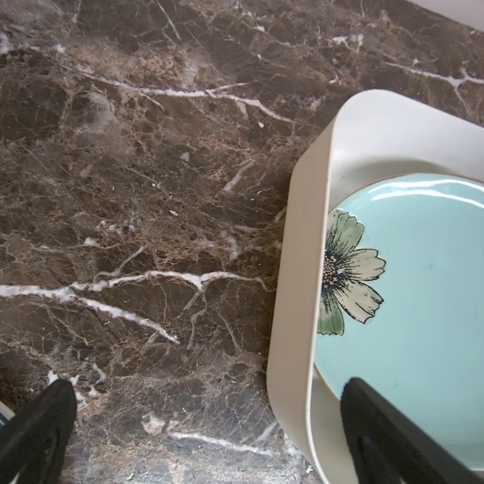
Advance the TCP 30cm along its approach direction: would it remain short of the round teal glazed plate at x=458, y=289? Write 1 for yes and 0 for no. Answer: 0
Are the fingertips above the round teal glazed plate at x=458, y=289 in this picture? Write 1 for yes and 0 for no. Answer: 0.
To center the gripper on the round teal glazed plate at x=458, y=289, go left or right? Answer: Right.
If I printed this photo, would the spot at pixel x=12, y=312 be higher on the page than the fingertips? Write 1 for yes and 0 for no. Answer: 1.
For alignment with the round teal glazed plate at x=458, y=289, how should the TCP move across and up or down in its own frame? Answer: 23.2cm right / 6.1cm down.
